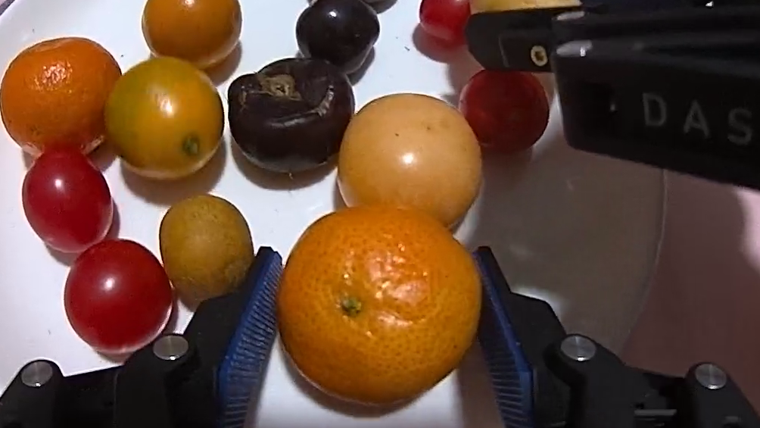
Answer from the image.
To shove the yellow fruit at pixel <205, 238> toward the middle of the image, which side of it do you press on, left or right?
left
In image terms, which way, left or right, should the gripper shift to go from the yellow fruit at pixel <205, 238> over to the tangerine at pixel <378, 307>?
right
